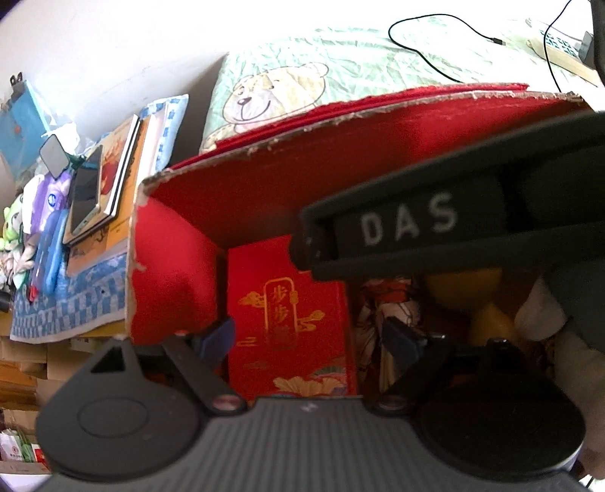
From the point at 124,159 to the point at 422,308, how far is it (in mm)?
396

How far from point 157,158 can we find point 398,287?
33.1 cm

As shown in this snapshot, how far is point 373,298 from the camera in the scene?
0.180 metres

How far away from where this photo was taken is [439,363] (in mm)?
76

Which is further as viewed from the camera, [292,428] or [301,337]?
[301,337]

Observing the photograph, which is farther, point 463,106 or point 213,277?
point 213,277

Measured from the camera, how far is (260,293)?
7.20 inches

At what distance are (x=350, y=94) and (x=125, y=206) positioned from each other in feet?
1.015

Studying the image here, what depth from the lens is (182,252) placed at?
15.9 centimetres

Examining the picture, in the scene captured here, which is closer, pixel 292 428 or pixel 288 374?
pixel 292 428

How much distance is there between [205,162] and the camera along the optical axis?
0.130 meters

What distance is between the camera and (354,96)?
0.295 m

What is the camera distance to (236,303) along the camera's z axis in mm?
185

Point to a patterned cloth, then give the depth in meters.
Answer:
(390,307), 0.171 meters

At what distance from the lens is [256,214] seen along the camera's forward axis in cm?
17.3

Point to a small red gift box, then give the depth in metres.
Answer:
[291, 322], 0.171 metres

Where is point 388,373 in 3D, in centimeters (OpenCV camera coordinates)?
(4.8, 7.5, 16.0)

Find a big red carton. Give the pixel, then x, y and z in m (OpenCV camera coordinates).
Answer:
(174, 288), at (-0.081, 0.020, 0.148)

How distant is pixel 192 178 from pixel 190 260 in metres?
0.056

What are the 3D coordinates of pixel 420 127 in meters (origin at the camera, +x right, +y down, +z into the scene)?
(0.056, -0.066, 0.127)
